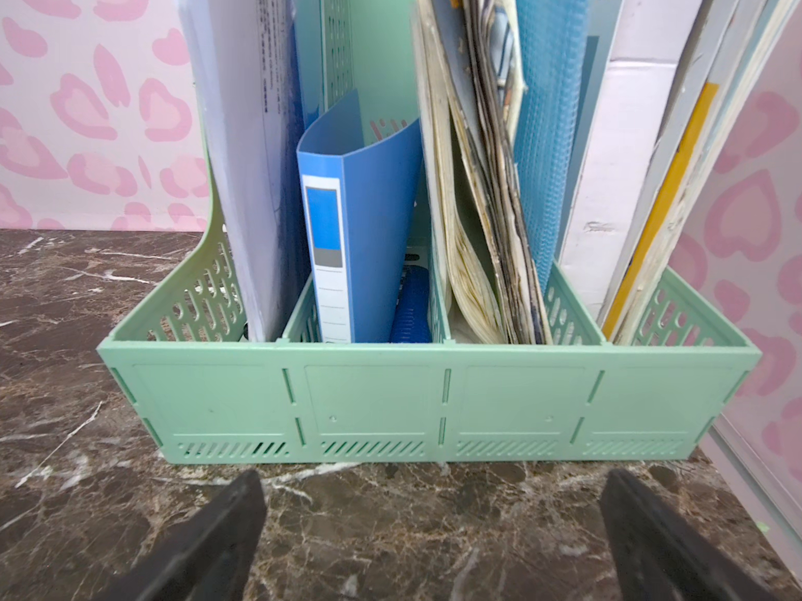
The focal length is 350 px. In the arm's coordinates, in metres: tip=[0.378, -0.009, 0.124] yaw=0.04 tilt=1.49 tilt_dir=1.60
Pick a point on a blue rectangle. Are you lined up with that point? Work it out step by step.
Blue rectangle: pixel (324, 207)
Spot straight below the gripper: below the image
Error right in the image ≈ -0.050 m
Error up in the image ≈ 0.089 m
Image right, in the arm's axes = (cos(yaw), sin(yaw)) = (cos(0.04), sin(0.04)) = (0.999, 0.040)
Image up, in the arm's axes = (-sin(yaw), cos(yaw)) = (-0.040, 0.999)
Move = error right · image right + error up · image up = -0.050 · (0.999, 0.040) + 0.089 · (-0.040, 0.999) = (-0.054, 0.087) m
Target = tip + move = (0.378, -0.009) + (-0.054, 0.087) = (0.324, 0.078) m
Distance to move = √((-0.054)² + 0.087²) = 0.102 m
Lined up (within 0.02 m)? 0.102 ≥ 0.02, so no
